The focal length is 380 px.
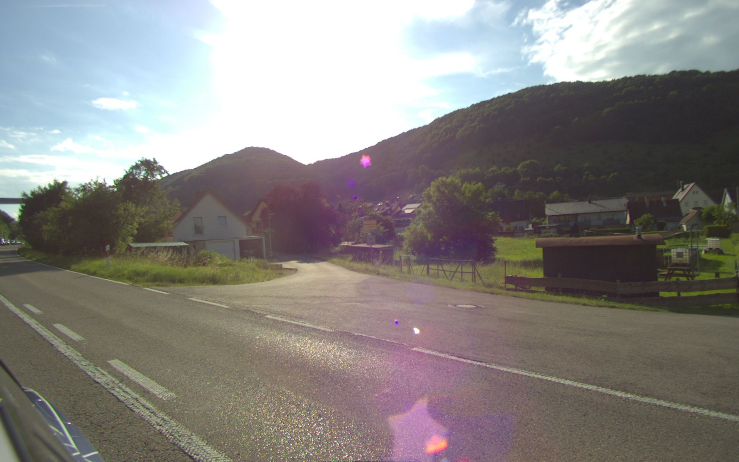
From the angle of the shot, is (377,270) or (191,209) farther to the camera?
(191,209)

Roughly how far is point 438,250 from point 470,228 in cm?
386

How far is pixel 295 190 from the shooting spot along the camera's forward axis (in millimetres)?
56202

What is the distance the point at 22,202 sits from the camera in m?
48.2

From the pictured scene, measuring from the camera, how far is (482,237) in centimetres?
4052

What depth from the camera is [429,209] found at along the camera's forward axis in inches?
1641

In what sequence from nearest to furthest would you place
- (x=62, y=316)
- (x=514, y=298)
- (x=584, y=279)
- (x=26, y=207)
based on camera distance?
(x=62, y=316), (x=514, y=298), (x=584, y=279), (x=26, y=207)

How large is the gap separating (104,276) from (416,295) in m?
11.8

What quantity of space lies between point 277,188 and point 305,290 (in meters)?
45.7

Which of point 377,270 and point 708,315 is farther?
point 377,270

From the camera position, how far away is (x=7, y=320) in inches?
272

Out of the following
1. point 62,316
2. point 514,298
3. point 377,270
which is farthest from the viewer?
point 377,270

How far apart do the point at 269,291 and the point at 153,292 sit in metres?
3.02

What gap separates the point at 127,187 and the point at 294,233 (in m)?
24.0

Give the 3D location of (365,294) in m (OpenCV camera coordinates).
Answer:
(0.04, 1.78, 10.89)

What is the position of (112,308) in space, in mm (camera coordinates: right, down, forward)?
(-5233, 1600, 8008)

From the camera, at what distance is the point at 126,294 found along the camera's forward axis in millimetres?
9915

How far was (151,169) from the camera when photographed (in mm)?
30692

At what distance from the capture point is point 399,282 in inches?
594

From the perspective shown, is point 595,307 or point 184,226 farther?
point 184,226

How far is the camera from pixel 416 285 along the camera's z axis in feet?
45.7

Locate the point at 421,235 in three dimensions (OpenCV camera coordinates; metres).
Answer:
(5.72, 0.50, 38.09)

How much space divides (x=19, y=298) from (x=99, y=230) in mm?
15766
